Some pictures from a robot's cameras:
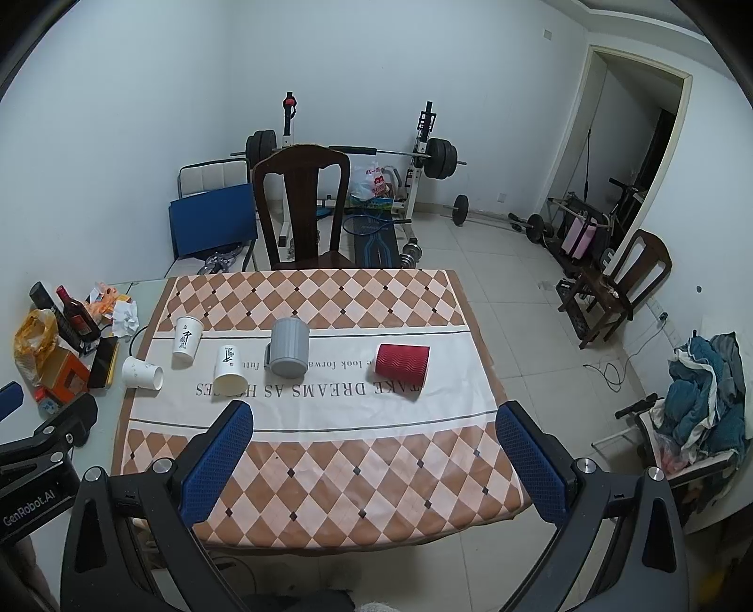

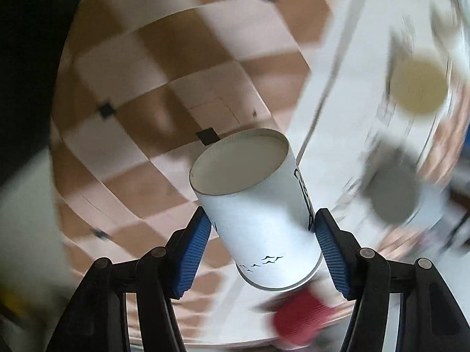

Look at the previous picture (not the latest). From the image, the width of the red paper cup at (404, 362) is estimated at 7cm.
